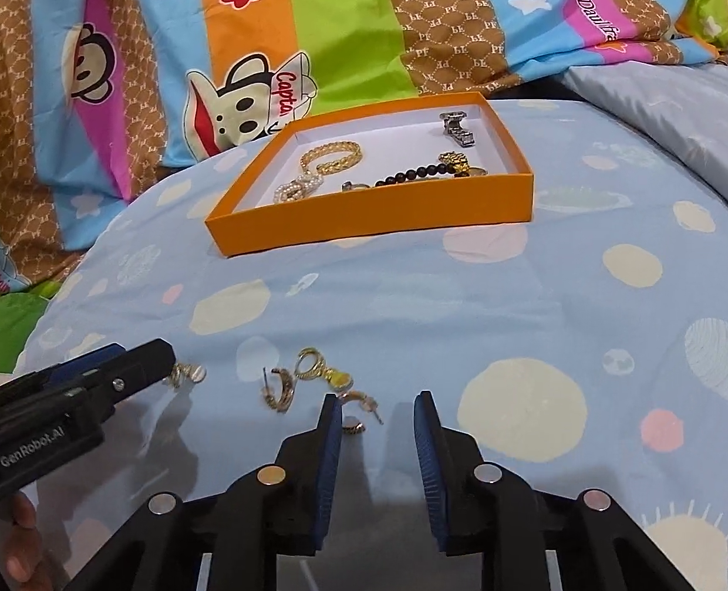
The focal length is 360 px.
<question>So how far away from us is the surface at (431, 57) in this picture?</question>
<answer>408 mm.</answer>
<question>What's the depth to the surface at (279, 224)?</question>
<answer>221 mm.</answer>
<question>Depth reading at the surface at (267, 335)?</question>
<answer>180 mm.</answer>
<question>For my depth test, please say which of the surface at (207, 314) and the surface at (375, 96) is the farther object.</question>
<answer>The surface at (375, 96).</answer>
